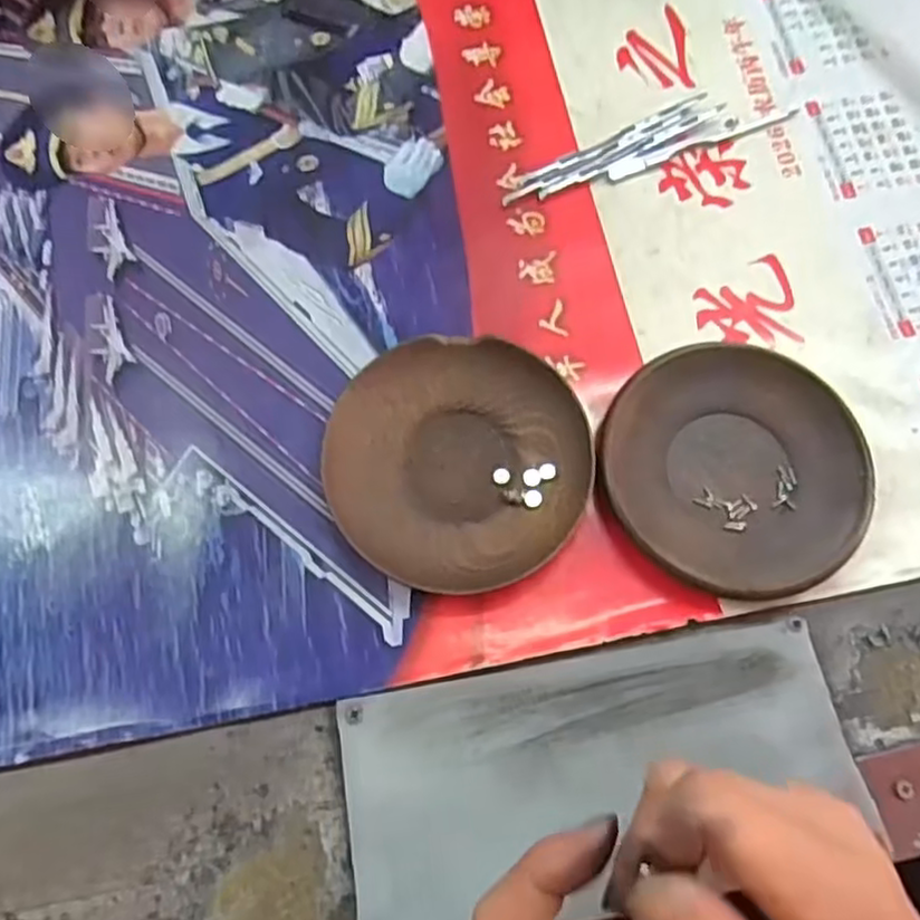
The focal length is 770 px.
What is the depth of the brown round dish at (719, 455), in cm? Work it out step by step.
Opposite edges: (599, 471), (874, 471)
True size ≈ 12.2 cm
Size in pixels = 874 - 599 = 275 px
Distance = focal length · true size / size in pixels = 770 · 12.2 / 275 = 34.2 cm
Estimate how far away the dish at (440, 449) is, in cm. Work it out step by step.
Opposite edges: (320, 464), (595, 466)
True size ≈ 12.2 cm
Size in pixels = √((595 - 320)² + (466 - 464)²) = 275 px
Distance = focal length · true size / size in pixels = 770 · 12.2 / 275 = 34.2 cm
